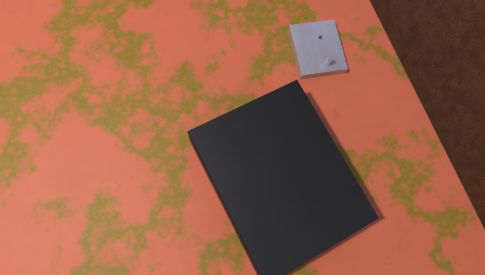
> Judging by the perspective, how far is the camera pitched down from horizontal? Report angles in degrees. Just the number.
75
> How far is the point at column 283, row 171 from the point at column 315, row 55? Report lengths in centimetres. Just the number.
14.8
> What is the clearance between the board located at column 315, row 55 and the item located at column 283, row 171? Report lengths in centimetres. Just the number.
2.5
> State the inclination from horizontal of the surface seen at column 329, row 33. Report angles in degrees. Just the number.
0
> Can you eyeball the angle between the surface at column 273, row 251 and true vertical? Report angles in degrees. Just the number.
90
